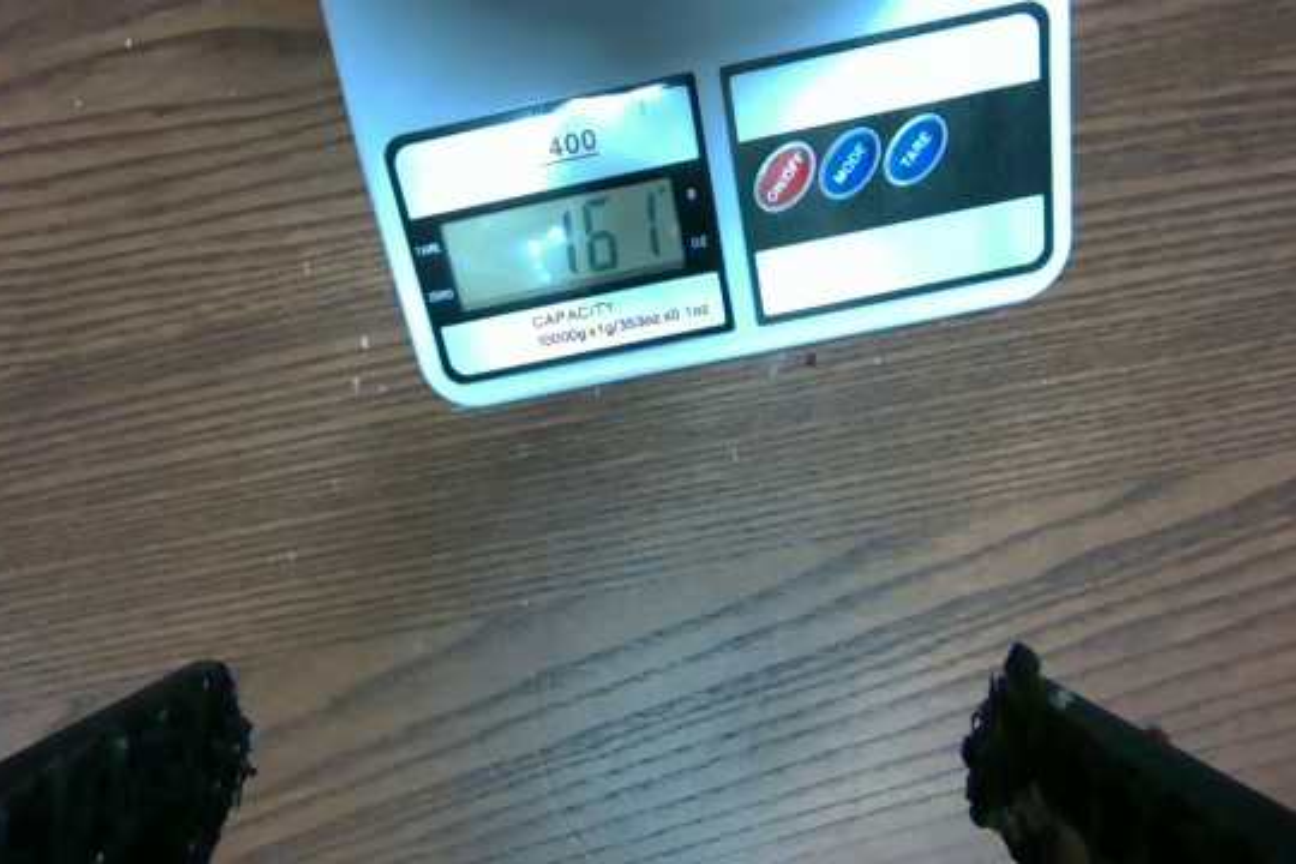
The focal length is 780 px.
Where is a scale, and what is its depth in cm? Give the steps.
Position in the image: (697, 181)
Edge pixels: (375, 202), (1069, 202)
Size in pixels = 1069 - 375 = 694 px
Physical size: about 15.3 cm
Distance = focal length * physical size / size in pixels = 780 * 15.3 / 694 = 17.2 cm
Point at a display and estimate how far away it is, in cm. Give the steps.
Position in the image: (558, 248)
Edge pixels: (454, 269), (677, 222)
Size in pixels = sqrt((677 - 454)^2 + (269 - 222)^2) = 228 px
Physical size: about 5.1 cm
Distance = focal length * physical size / size in pixels = 780 * 5.1 / 228 = 17.4 cm
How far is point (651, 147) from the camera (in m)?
0.168
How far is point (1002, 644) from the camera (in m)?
0.213
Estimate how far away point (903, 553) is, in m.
0.207
